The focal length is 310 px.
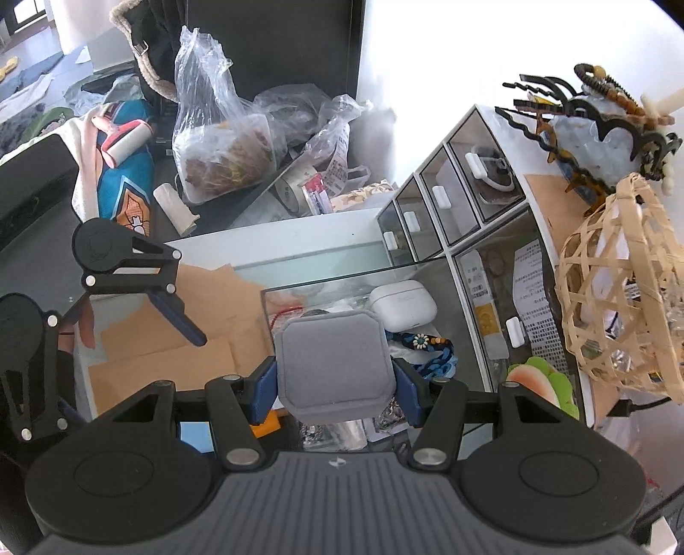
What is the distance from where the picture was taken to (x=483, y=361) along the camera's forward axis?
22.6cm

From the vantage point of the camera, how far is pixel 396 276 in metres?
0.307

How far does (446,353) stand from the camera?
0.749 feet

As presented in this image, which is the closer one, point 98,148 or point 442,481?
point 442,481

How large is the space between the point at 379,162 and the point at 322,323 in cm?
51.4

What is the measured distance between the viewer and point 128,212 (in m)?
0.444

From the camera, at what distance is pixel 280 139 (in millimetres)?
546

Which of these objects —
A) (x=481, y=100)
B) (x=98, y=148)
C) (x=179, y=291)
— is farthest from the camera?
(x=98, y=148)

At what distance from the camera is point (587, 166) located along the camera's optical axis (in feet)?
0.468

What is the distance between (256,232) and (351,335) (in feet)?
0.616

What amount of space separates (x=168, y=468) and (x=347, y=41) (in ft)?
2.303

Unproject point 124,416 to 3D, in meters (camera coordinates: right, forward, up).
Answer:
(-0.055, 0.063, -0.033)

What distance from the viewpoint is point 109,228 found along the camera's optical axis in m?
0.162

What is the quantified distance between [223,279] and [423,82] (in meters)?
0.410

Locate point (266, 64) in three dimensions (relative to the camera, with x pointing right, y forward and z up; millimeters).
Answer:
(-134, 466, 413)

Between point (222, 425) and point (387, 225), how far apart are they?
277 mm

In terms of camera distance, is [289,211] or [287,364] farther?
[289,211]

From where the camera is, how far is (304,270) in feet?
0.939

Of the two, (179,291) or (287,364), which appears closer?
(287,364)

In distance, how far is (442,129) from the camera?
0.396 metres

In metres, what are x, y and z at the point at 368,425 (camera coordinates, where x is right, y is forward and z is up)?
(0.024, 0.235, -0.110)

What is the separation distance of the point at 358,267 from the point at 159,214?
1.297ft

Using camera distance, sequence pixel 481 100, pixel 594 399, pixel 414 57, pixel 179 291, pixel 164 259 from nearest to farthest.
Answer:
pixel 594 399 → pixel 164 259 → pixel 179 291 → pixel 481 100 → pixel 414 57
